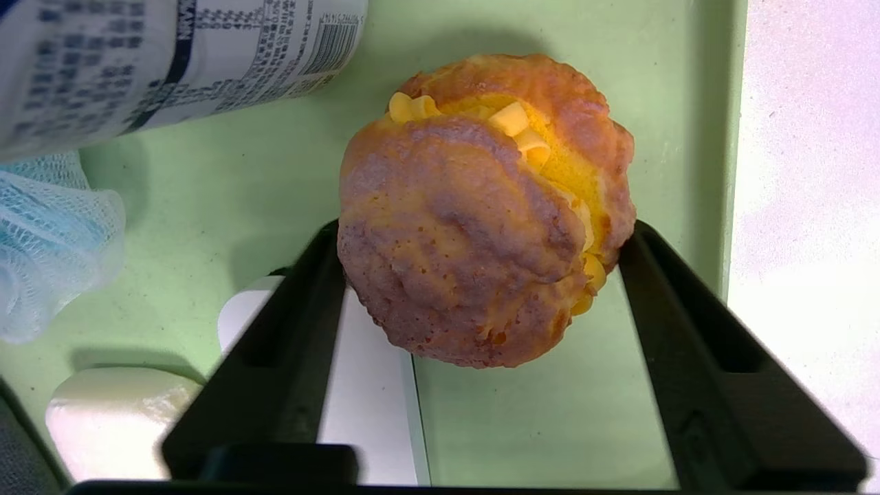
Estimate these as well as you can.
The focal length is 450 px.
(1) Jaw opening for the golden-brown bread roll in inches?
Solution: Roughly 2.7 inches
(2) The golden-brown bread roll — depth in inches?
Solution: Roughly 3.5 inches
